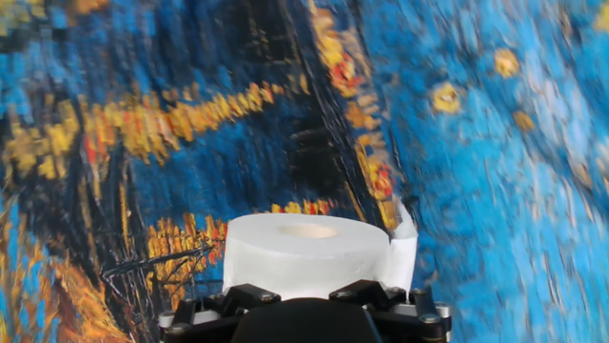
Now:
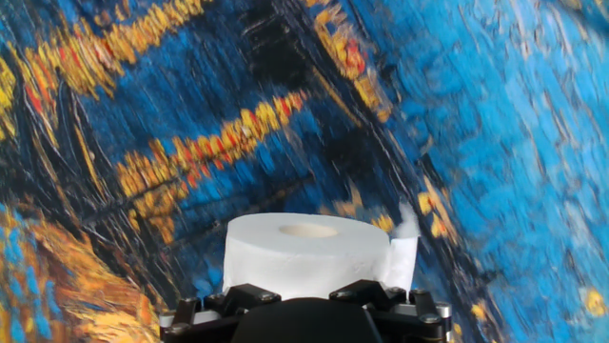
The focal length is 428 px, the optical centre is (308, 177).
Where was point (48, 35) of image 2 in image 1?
[117, 97]
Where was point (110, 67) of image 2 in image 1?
[168, 140]
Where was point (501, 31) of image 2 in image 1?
[518, 190]
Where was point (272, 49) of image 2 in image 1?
[314, 157]
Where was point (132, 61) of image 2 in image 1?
[189, 139]
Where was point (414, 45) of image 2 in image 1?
[438, 183]
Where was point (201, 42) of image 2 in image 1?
[253, 136]
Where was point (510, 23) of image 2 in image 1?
[527, 184]
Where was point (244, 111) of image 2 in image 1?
[274, 206]
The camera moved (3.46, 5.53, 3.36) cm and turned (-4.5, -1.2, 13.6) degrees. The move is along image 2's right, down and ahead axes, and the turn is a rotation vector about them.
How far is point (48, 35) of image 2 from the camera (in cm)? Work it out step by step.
In image 1: (117, 97)
Lens distortion: small
Corrected for the turn = (117, 97) rotated by (4.5, 1.2, -13.6) degrees = (108, 110)
Shift in y = 110 - 35 = 75 px
Pixels from centre = 110 - 177 = -67 px
Depth = (focal length × move down - pixels from centre × move ahead) / shift = (428 × 5.53 - (-67) × 3.36) / 75 = (2366.84 - (-225.12)) / 75 = 2591.96 / 75 = 34.6 cm
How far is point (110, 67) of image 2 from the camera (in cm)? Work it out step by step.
In image 1: (168, 140)
Lens distortion: small
Corrected for the turn = (168, 140) rotated by (4.5, 1.2, -13.6) degrees = (168, 140)
Shift in y = 140 - 67 = 73 px
Pixels from centre = 140 - 177 = -37 px
Depth = (focal length × move down - pixels from centre × move ahead) / shift = (428 × 5.53 - (-37) × 3.36) / 73 = (2366.84 - (-124.32)) / 73 = 2491.16 / 73 = 34.1 cm
